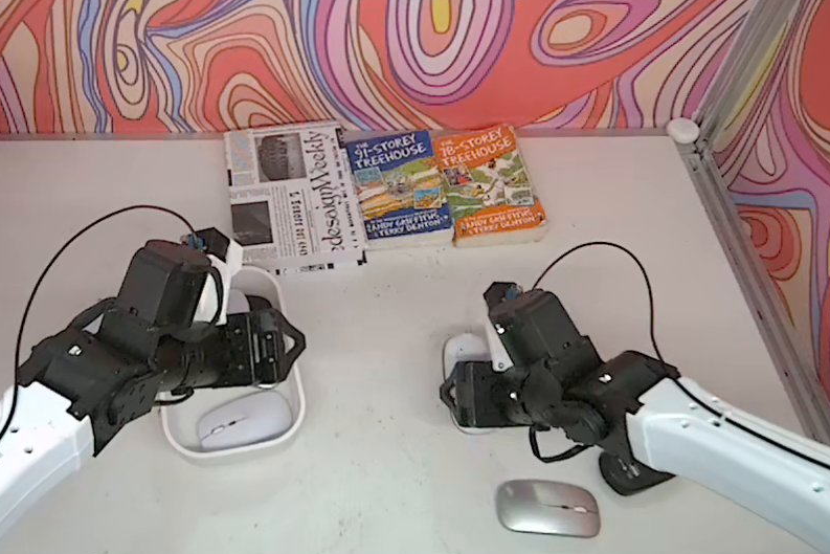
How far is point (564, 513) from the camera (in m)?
0.840
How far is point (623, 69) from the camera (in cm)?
118.7
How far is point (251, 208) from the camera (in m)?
1.093
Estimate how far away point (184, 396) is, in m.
0.683
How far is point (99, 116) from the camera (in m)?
1.236
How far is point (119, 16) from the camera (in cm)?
109.7
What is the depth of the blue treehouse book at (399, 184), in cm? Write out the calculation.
Endpoints: (355, 192), (443, 175)
True size ~ 13.4 cm
Size in pixels = sqrt((443 - 355)**2 + (192 - 175)**2) = 90 px
Focal length ~ 770 px
Distance from the camera = focal length * true size / size in pixels = 770 * 13.4 / 90 = 114.6 cm
